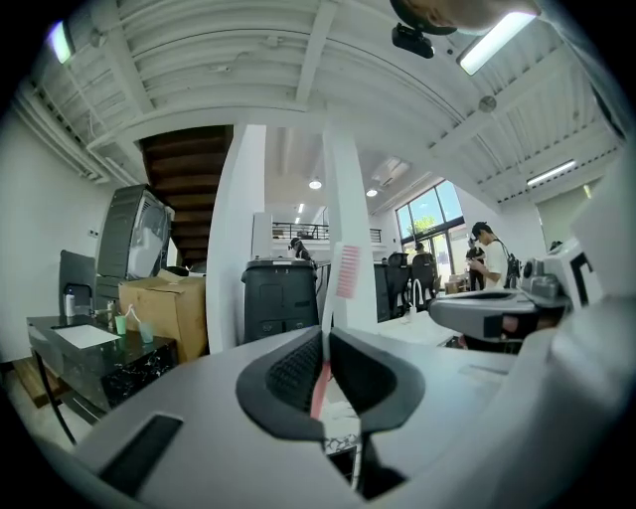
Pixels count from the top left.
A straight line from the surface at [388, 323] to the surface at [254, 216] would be 2.12 m long.
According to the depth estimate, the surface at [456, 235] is 4.23 m from the camera.
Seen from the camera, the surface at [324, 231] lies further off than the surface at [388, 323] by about 5.53 m.
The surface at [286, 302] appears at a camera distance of 1.03 m.
